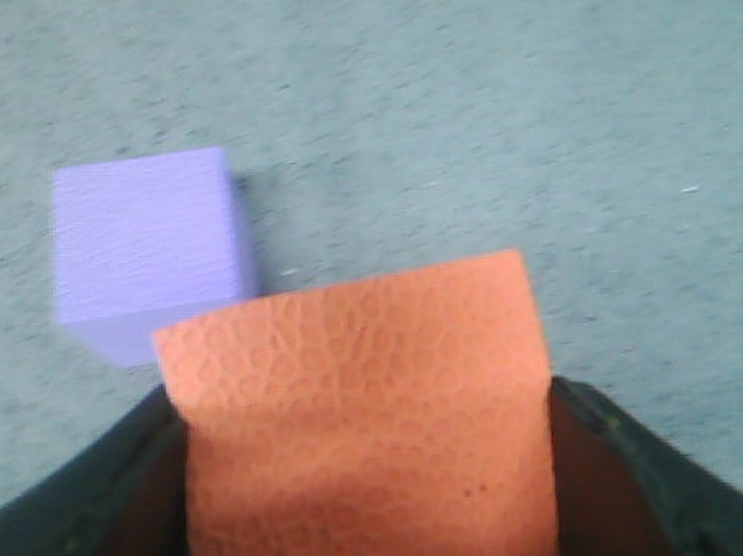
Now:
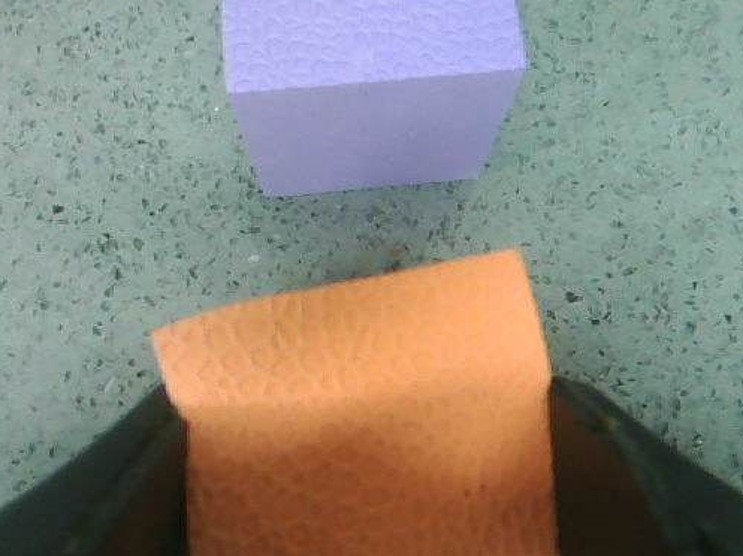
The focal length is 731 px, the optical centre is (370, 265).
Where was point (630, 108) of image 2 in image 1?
hidden
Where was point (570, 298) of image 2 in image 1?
hidden
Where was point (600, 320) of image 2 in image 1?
hidden
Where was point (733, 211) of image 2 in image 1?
hidden
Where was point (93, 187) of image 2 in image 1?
[0, 371]
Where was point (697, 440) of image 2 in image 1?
hidden
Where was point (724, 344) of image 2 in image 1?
hidden
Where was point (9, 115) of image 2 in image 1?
out of view
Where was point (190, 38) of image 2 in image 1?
hidden
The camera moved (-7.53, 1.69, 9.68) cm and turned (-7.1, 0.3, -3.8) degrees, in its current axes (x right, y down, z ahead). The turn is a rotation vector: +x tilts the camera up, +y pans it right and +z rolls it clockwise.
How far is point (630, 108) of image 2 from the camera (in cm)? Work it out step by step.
In image 1: hidden, so can't triangulate
Depth ≈ 20.8 cm
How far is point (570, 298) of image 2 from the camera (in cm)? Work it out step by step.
In image 1: hidden, so can't triangulate
Depth ≈ 19.3 cm
